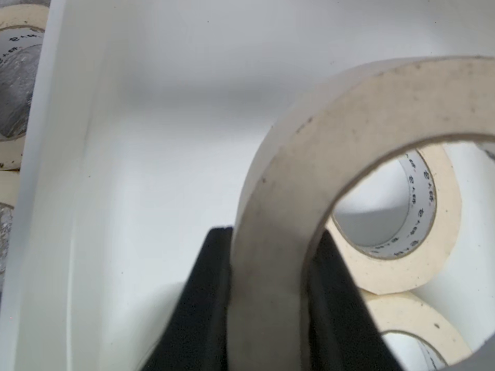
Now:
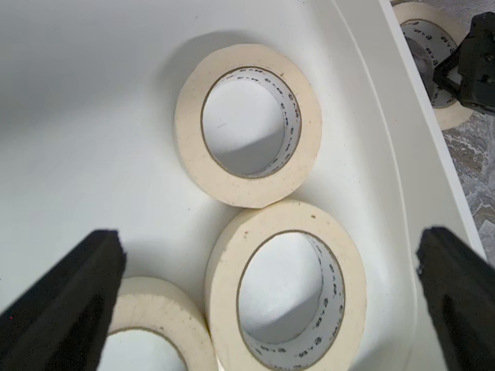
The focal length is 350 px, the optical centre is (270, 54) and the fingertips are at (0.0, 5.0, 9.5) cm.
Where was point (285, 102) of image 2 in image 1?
[416, 178]
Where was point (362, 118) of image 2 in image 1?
out of view
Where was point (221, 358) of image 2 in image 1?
out of view
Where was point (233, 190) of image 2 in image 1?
[350, 264]
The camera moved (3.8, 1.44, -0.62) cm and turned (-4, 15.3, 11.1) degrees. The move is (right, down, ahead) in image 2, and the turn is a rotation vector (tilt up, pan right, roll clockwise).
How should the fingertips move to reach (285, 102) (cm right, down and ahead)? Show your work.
Same point in image 1: (416, 178)
Lens distortion: small
Without the rotation = (416, 178) rotated by (4, -15.3, -11.1) degrees = (330, 124)
Shift in x = 330 - 285 = 45 px
Pixels from centre = 330 - 270 = 60 px
Depth = (focal length * move right - pixels from centre * move ahead) / shift = (350 * 3.8 - 60 * (-0.62)) / 45 = (1330 - (-37.2)) / 45 = 1367.2 / 45 = 30.4 cm
Right of the camera: about 1.3 cm
Down from the camera: about 4.0 cm
From the fingertips = (right, down, depth) - fingertips = (1.3, 4.0, 30.4) - (0.0, 5.0, 9.5) = (1.3, -1.0, 20.9) cm
Would closing now pinch that exact spot? no
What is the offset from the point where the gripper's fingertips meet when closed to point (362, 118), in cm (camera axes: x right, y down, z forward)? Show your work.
Same point in image 1: out of view, so can't triangulate
Depth by eye: about 31.6 cm
Right of the camera: about 8.3 cm
Down from the camera: about 5.5 cm
From the fingertips = (right, down, depth) - fingertips = (8.3, 5.5, 31.6) - (0.0, 5.0, 9.5) = (8.3, 0.5, 22.1) cm
Would closing now pinch that exact spot? no
